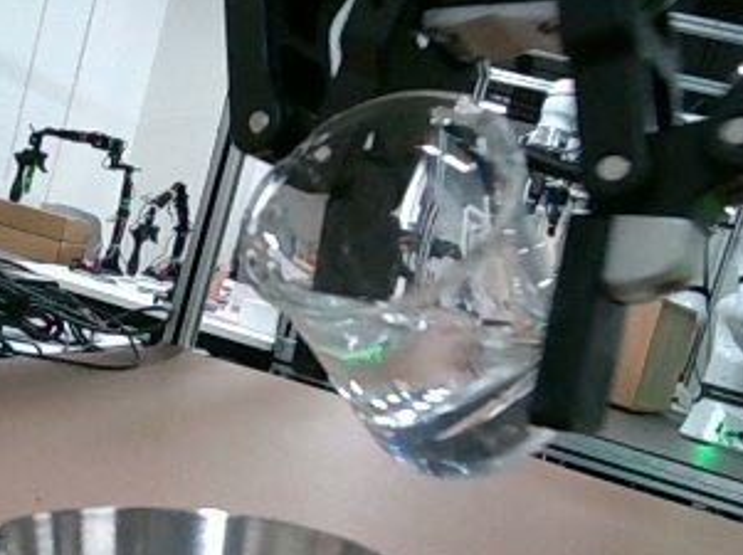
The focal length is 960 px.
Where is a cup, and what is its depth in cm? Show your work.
Position in the image: (415, 294)
Edges: (315, 128), (533, 389)
Apparent size = sqrt((533 - 315)**2 + (389 - 128)**2) = 340 px
True size ~ 7.4 cm
Depth = focal length * true size / apparent size = 960 * 7.4 / 340 = 20.9 cm
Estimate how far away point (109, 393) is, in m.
0.953
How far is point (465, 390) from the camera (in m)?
0.195
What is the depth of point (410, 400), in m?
0.202
